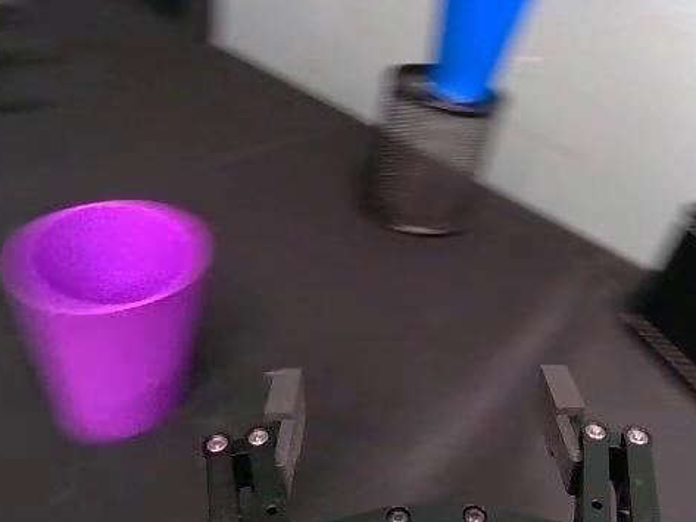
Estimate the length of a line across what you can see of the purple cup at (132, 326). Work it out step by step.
Real size ≈ 9.4 cm
Edges: (84, 204), (168, 414)
Size in pixels = sqrt((168 - 84)^2 + (414 - 204)^2) = 226 px
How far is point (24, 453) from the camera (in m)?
0.224
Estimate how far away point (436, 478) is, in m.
0.251
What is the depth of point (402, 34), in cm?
82.6
